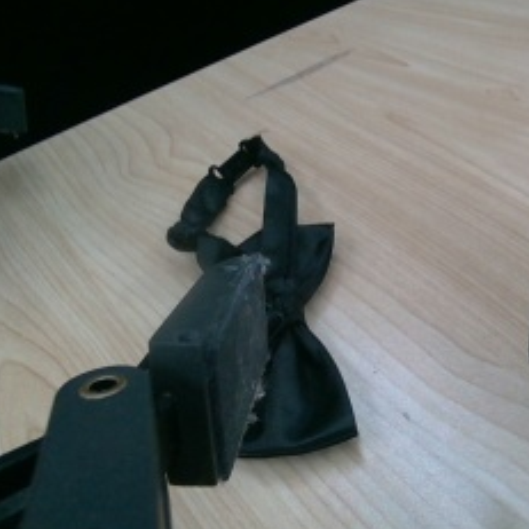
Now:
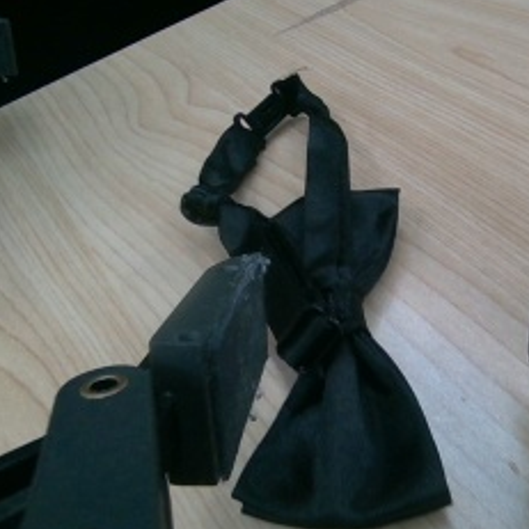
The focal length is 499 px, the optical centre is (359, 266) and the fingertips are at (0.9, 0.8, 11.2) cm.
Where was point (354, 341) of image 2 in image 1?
[294, 330]
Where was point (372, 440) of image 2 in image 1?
[304, 398]
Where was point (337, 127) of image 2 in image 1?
[289, 177]
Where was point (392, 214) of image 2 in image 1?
[327, 242]
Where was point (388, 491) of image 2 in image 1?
[313, 427]
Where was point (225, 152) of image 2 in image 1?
[202, 195]
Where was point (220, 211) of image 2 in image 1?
[198, 241]
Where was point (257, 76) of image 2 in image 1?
[228, 134]
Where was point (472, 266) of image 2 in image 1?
[387, 280]
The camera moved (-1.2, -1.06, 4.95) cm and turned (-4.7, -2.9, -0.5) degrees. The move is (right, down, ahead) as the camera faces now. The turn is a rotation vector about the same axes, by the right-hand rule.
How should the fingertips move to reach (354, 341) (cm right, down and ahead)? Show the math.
In image 1: (294, 330)
Lens distortion: small
With the camera's turn undone = (294, 330) rotated by (4.7, 2.9, 0.5) degrees = (320, 288)
Disparity in y = 288 - 341 = -53 px
Pixels from centre = 288 - 266 = 22 px
Depth = (focal length · move down - pixels from centre · move ahead) / disparity = (499 · (-1.06) - 22 · 4.95) / (-53) = (-528.94 - 108.9) / (-53) = -637.84 / (-53) = 12.0 cm
Right of the camera = (x - centre x) · depth / focal length = (354 - 359) · 12.0 / 499 = -0.1 cm
Down from the camera = (y - centre y) · depth / focal length = (341 - 266) · 12.0 / 499 = 1.8 cm
From the fingertips = (right, down, depth) - fingertips = (-0.1, 1.8, 12.0) - (0.9, 0.8, 11.2) = (-1.0, 1.0, 0.8) cm
Would closing now pinch that exact spot? maybe
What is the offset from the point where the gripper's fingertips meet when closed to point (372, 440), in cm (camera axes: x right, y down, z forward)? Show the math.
In image 1: (304, 398)
Lens distortion: small
With the camera's turn undone = (304, 398) rotated by (4.7, 2.9, 0.5) degrees = (329, 354)
Disparity in y = 354 - 440 = -86 px
Pixels from centre = 354 - 266 = 88 px
Depth = (focal length · move down - pixels from centre · move ahead) / disparity = (499 · (-1.06) - 88 · 4.95) / (-86) = (-528.94 - 435.6) / (-86) = -964.54 / (-86) = 11.2 cm
Right of the camera = (x - centre x) · depth / focal length = (372 - 359) · 11.2 / 499 = 0.3 cm
Down from the camera = (y - centre y) · depth / focal length = (440 - 266) · 11.2 / 499 = 3.9 cm
From the fingertips = (right, down, depth) - fingertips = (0.3, 3.9, 11.2) - (0.9, 0.8, 11.2) = (-0.6, 3.1, 0.0) cm
Would closing now pinch that exact spot? no
